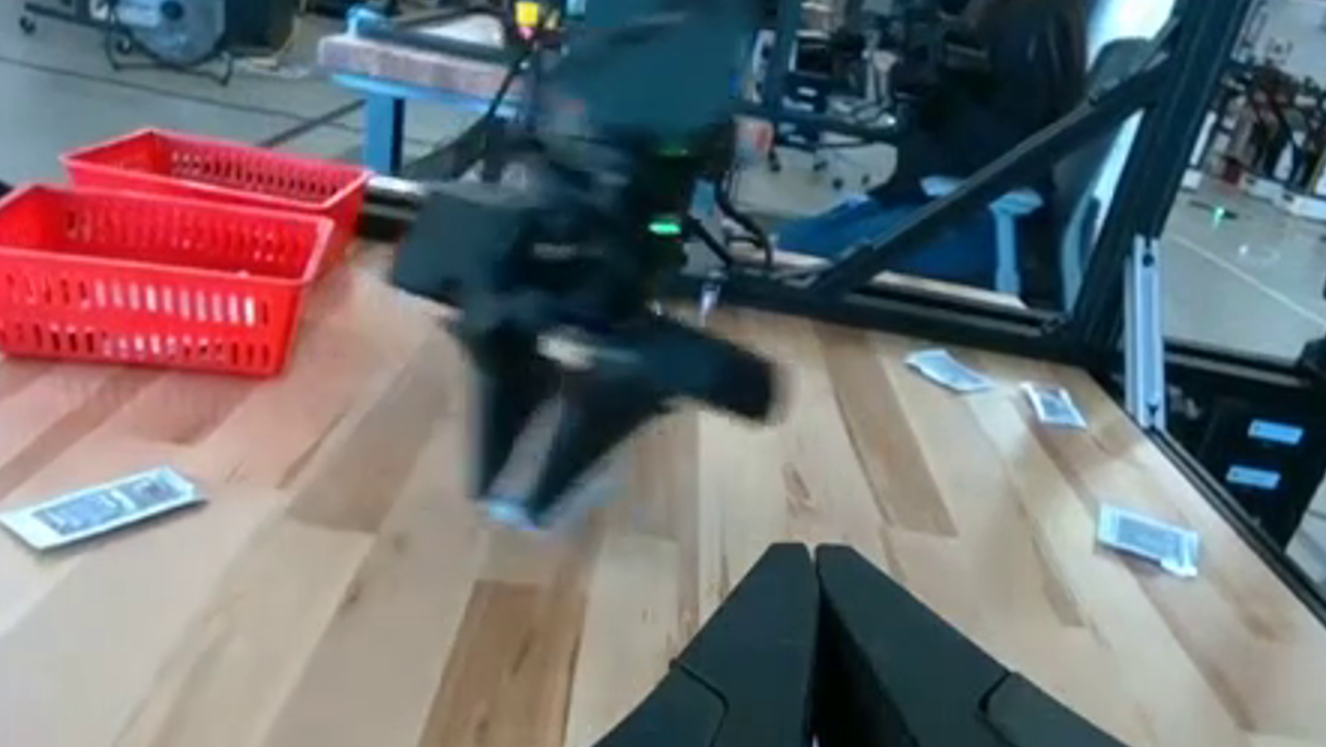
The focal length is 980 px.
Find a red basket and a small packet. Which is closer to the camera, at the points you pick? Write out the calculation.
Red basket: at (112, 277), depth ≈ 44.9 cm
Small packet: at (1132, 532), depth ≈ 54.6 cm
Comparison: 44.9 < 54.6
Closer to the camera: red basket
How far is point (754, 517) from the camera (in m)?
0.478
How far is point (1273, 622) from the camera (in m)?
0.488
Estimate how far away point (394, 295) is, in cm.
63.8
